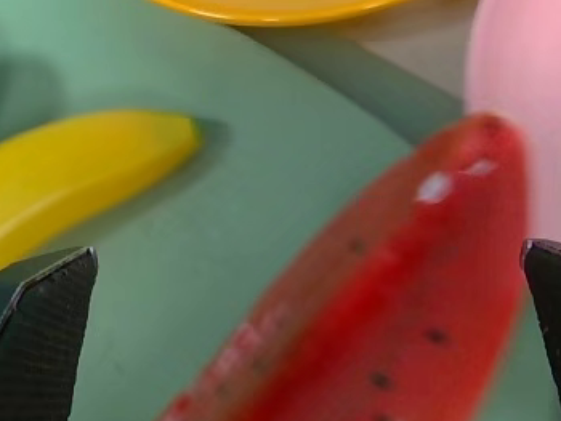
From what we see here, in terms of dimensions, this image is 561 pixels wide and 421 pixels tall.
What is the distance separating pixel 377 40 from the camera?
20.9 centimetres

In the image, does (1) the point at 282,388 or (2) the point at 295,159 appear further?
(2) the point at 295,159

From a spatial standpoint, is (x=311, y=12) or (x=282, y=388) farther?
(x=311, y=12)

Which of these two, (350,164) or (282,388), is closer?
(282,388)

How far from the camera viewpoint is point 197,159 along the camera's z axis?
0.208 m

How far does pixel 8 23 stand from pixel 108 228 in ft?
0.330

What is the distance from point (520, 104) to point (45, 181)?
140 mm

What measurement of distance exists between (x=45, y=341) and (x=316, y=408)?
2.43 inches

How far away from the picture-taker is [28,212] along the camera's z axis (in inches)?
7.28

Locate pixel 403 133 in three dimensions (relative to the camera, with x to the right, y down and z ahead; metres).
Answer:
(0.037, -0.023, 0.196)

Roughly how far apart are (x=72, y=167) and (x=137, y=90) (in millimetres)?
46

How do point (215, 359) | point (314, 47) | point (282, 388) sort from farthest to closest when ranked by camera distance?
point (314, 47) > point (215, 359) > point (282, 388)

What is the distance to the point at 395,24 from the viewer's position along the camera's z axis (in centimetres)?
21.0

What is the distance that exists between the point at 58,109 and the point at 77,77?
0.54 inches

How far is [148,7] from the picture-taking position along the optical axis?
0.760ft

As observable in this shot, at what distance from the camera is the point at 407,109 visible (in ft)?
0.650

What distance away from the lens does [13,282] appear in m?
0.075

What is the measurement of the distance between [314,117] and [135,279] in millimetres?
77

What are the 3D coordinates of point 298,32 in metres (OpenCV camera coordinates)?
(0.006, -0.061, 0.217)

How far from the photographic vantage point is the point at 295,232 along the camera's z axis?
19.3 centimetres

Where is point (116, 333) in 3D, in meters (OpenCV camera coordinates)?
(-0.051, 0.039, 0.195)

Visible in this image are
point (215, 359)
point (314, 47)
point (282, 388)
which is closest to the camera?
point (282, 388)

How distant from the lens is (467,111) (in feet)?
0.591
